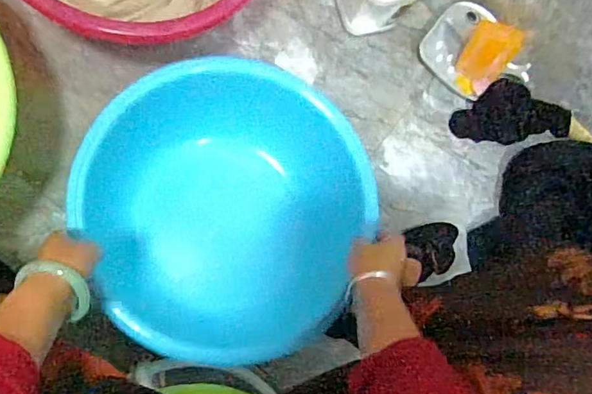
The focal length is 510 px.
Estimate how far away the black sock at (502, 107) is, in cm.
79.7
